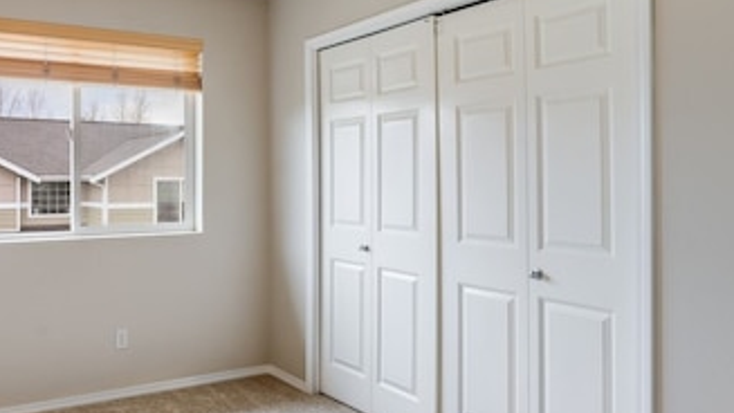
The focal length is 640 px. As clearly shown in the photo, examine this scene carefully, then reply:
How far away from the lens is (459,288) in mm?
3147

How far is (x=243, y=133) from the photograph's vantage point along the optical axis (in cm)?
415

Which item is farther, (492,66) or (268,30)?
(268,30)

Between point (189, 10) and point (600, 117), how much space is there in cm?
253

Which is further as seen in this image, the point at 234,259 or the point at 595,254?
the point at 234,259

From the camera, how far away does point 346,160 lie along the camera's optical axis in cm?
375

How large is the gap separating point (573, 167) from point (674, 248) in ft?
1.57

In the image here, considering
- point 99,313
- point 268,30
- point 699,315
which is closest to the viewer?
point 699,315

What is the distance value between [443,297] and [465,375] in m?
0.37

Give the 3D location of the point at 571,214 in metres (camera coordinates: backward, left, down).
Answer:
(-2.68, -0.76, 0.03)

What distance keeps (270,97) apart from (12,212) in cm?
180

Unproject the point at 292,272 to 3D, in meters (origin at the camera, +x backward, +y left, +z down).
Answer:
(-4.13, 0.50, 0.43)

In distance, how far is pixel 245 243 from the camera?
419 centimetres

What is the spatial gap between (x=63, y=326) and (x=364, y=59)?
228cm

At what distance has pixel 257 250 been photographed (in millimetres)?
4252

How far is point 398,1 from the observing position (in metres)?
3.33

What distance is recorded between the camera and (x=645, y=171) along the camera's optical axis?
94.4 inches

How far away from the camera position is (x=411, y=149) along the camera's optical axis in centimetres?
335

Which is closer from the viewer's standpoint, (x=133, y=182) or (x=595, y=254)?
(x=595, y=254)

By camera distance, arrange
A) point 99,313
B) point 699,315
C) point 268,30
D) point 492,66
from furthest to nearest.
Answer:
1. point 268,30
2. point 99,313
3. point 492,66
4. point 699,315

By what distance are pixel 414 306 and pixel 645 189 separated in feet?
4.37

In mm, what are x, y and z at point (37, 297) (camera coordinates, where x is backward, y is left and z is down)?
(-3347, 1861, 516)

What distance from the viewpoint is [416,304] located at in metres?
3.37
